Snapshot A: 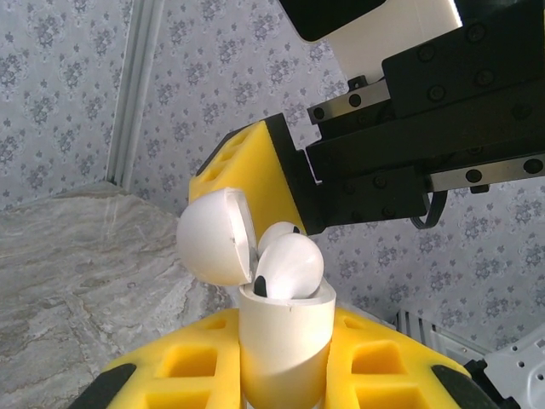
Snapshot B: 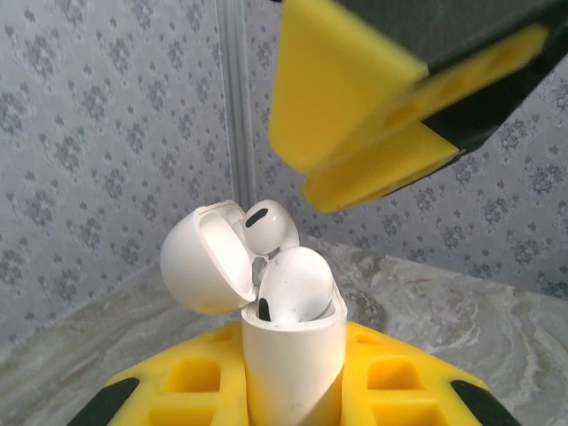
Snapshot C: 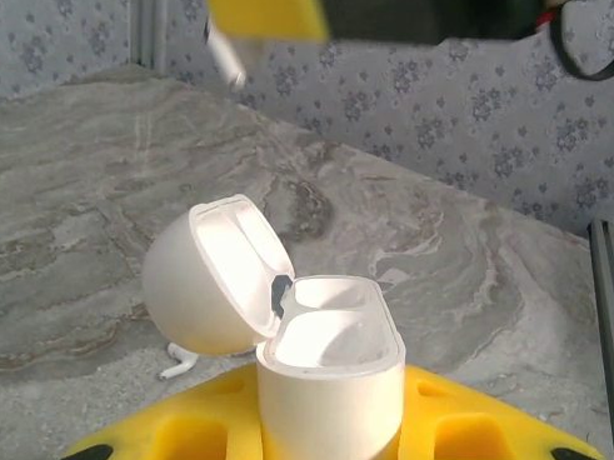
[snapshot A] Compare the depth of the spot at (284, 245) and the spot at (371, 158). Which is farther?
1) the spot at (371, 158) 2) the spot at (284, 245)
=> 1
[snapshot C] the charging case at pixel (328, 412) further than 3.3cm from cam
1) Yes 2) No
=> 1
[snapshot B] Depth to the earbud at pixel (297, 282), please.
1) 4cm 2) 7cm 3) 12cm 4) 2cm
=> 2
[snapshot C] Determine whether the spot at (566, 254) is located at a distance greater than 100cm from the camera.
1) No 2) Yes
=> 1
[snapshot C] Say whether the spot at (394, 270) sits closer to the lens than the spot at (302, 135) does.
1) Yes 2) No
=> 1
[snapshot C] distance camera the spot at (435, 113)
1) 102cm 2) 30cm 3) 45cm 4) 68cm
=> 4
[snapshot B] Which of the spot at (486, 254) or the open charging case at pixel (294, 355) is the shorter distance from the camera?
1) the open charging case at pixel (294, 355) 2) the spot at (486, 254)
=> 1
